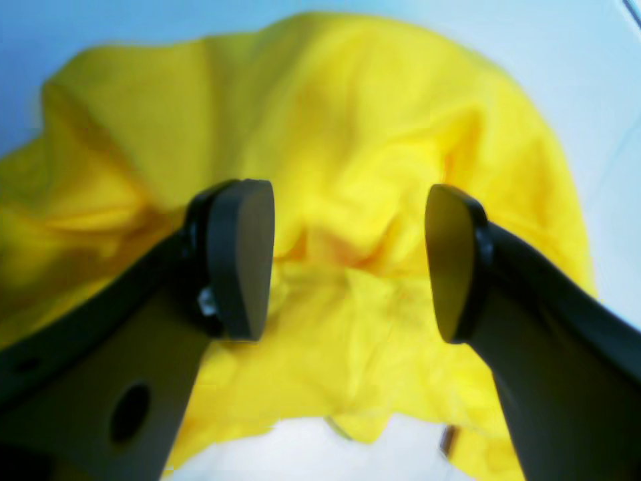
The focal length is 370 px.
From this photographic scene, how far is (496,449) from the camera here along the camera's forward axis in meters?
0.29

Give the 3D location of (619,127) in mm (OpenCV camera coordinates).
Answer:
(293, -111, 337)

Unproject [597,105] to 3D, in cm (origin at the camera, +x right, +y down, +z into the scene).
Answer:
(26.2, -12.8, 32.6)

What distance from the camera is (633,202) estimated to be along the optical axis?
0.35m

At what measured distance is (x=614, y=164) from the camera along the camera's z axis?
336 millimetres

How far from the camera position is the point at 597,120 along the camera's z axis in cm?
32.6

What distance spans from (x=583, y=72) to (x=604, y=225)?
0.475ft

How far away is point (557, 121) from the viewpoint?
0.31 m

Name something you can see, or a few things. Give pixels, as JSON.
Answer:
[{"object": "crumpled t-shirt", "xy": [344, 120]}]

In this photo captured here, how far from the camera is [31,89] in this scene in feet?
0.69

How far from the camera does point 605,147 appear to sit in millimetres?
330

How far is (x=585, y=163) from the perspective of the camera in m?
0.32
